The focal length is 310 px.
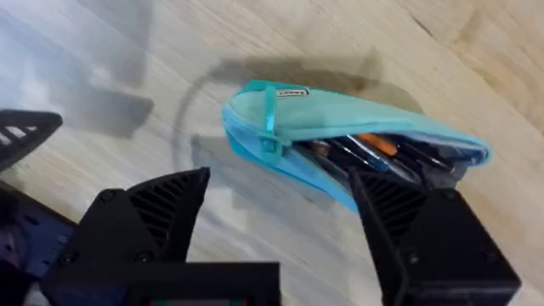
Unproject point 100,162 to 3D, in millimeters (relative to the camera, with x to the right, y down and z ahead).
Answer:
(-180, 15, 319)

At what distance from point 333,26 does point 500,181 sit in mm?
258

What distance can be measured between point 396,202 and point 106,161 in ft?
0.946

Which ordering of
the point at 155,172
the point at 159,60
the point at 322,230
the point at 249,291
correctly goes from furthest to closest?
the point at 322,230 > the point at 155,172 > the point at 159,60 > the point at 249,291

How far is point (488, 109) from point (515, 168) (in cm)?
8.0

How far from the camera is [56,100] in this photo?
11.90 inches

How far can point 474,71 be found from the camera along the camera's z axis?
0.322 m

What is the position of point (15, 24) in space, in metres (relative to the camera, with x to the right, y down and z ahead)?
(-0.239, -0.114, 0.285)

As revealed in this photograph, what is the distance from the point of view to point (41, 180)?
31.9 cm

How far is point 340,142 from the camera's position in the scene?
28.8 cm

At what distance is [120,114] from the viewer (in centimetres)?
30.9

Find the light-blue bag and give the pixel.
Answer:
(341, 139)

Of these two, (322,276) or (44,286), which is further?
(322,276)

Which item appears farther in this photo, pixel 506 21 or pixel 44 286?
pixel 506 21

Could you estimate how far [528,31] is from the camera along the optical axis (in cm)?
31.6

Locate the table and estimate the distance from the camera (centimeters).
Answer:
(101, 51), 29.5 centimeters

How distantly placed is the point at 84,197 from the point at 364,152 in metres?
0.290

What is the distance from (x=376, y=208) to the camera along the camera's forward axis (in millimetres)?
144

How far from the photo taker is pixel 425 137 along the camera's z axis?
23.9 cm
